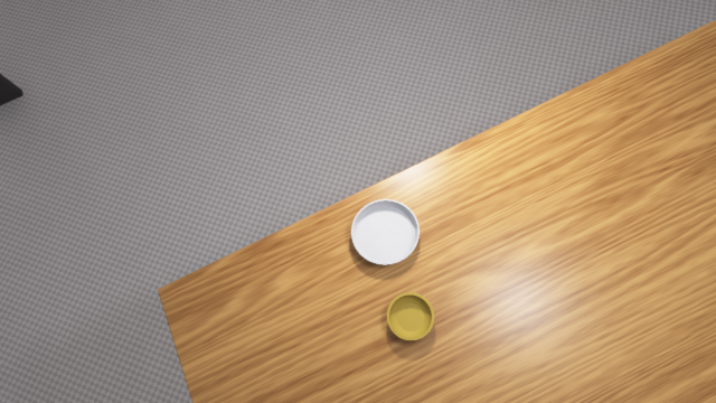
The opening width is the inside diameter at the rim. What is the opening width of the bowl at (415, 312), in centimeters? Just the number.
7.8
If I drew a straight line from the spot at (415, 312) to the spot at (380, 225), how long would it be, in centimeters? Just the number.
18.8
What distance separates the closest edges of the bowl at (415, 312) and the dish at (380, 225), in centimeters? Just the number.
6.0
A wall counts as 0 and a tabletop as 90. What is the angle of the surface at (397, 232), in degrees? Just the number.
90
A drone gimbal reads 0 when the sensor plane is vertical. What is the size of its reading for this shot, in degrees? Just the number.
68
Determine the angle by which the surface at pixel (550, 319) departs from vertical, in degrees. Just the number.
90
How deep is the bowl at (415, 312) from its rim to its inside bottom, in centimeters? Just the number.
1.8
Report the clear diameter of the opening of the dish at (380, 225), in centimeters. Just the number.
13.0
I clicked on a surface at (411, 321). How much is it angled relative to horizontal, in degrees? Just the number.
0
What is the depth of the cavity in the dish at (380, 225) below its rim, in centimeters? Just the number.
2.1
